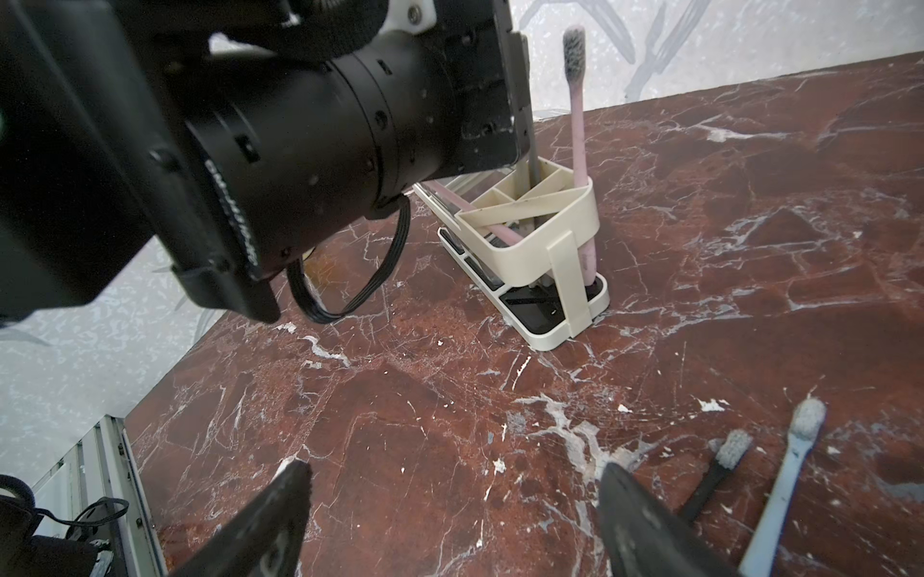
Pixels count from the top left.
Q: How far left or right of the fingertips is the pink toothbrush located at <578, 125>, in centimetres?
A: Maybe 7.1 cm to the right.
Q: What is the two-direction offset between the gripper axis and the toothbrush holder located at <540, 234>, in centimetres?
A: Shift 5.5 cm to the right and 2.5 cm up.
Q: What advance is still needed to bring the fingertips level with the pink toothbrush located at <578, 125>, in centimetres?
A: Looks like 14.4 cm.
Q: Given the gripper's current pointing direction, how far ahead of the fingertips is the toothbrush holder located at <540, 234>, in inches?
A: Estimated 5.4 in.
